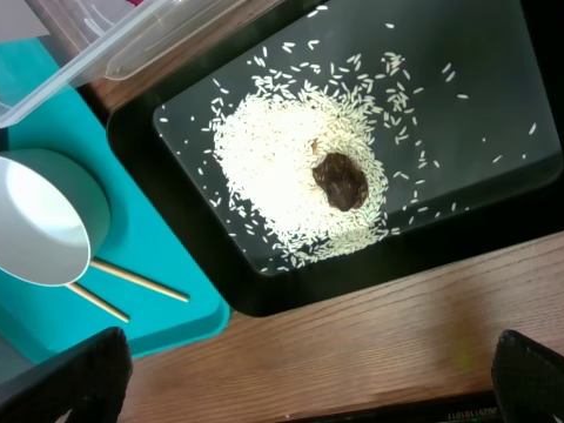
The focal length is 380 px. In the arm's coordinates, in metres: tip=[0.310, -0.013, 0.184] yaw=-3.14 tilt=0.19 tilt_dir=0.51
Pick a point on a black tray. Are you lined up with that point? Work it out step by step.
Black tray: pixel (556, 192)
Where the gripper would land: (356, 125)
Error right in the image ~ 0.132 m
Error up in the image ~ -0.035 m
Image right, in the arm's axes = (cos(yaw), sin(yaw)) = (cos(-3.14), sin(-3.14)) = (-1.000, -0.002)
Image up, in the arm's axes = (-sin(yaw), cos(yaw)) = (0.002, -1.000)
Move = error right * image right + error up * image up = 0.132 * (-1.000, -0.002) + (-0.035) * (0.002, -1.000) = (-0.132, 0.035) m
New position = tip + move = (0.310, -0.013) + (-0.132, 0.035) = (0.178, 0.022) m
Length of the move = sqrt((-0.132)**2 + 0.035**2) = 0.137 m
Lined up (within 0.02 m)? 0.137 >= 0.02, so no
